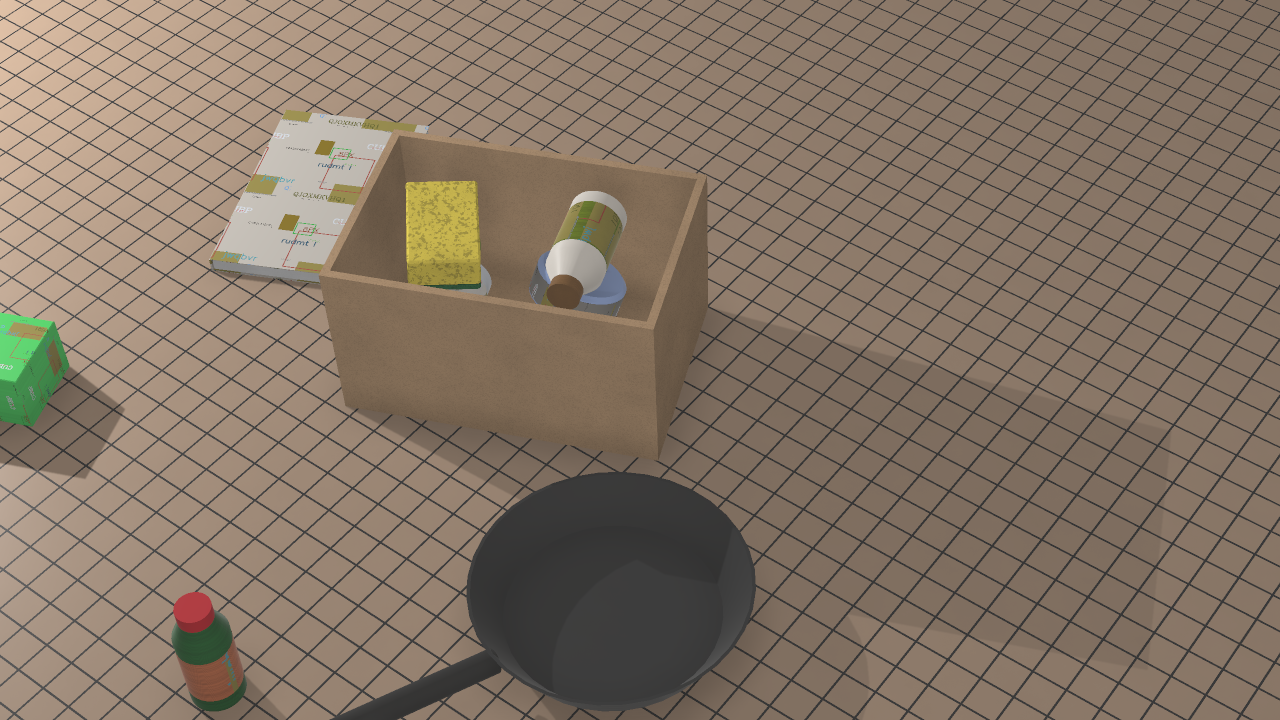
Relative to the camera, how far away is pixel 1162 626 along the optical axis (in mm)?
1667

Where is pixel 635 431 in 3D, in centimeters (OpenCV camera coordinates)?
(-0.4, 6.4, 178.6)

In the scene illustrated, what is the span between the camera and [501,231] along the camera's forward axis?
1.92m

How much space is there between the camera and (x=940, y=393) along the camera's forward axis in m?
1.85

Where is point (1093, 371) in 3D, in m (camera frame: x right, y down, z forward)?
(0.422, 0.011, 1.866)

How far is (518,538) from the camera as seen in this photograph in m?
1.72

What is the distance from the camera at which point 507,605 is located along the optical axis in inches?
66.82

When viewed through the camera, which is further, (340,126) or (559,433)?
(340,126)

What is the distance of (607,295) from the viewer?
5.927 ft

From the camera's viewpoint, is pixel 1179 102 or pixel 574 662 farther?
pixel 1179 102

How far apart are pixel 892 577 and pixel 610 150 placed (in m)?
0.61

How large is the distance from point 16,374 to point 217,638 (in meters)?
0.39

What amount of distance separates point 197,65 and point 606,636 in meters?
0.91

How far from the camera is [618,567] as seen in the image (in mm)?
1721

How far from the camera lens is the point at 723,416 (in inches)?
72.51

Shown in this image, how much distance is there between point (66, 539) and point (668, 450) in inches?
21.21

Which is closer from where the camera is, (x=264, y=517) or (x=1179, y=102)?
(x=264, y=517)
